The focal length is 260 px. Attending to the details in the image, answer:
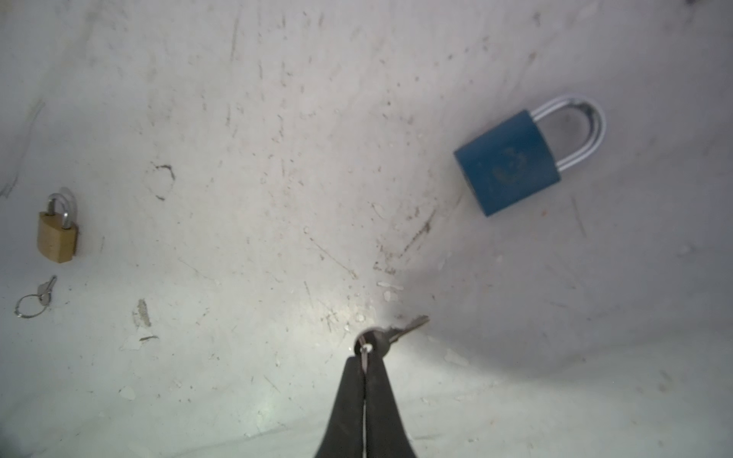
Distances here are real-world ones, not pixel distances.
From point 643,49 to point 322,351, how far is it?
16.0cm

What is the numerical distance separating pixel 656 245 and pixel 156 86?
0.734ft

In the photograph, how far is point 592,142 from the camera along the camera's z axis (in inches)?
3.29

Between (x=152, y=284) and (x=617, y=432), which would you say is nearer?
(x=617, y=432)

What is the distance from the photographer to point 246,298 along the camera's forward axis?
13.9 cm

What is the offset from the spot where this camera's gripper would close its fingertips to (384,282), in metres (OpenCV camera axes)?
(0.011, -0.025, 0.019)

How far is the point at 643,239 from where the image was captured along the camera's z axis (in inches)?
3.30

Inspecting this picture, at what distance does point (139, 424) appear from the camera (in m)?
0.19

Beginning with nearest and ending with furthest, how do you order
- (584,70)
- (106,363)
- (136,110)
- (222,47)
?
(584,70) → (222,47) → (136,110) → (106,363)

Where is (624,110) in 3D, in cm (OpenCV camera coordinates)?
(8.2, -3.3, 8.0)

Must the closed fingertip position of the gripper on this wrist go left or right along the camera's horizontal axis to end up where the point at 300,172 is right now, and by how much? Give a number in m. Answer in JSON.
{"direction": "left", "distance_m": 0.027}

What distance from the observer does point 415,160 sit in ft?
0.33

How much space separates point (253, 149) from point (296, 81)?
0.04m

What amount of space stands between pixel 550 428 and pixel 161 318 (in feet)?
0.69

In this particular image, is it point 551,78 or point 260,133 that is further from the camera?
point 260,133

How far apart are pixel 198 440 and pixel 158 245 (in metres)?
0.12

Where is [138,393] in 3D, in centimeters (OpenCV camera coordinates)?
(-15.9, 11.5, 18.3)

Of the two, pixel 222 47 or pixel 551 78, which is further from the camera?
pixel 222 47

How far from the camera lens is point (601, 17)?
3.10 inches

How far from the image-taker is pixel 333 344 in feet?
0.41

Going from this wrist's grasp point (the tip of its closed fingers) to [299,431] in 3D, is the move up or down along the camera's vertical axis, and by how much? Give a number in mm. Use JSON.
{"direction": "down", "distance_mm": 58}

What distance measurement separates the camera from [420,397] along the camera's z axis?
0.381 feet

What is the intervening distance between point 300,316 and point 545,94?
13.3cm

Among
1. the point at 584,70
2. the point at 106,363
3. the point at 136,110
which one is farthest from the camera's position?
the point at 106,363

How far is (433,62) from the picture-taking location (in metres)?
0.10

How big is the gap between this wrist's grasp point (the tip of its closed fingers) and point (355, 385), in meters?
0.02

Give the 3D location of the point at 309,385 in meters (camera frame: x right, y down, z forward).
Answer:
(-0.027, 0.080, 0.134)
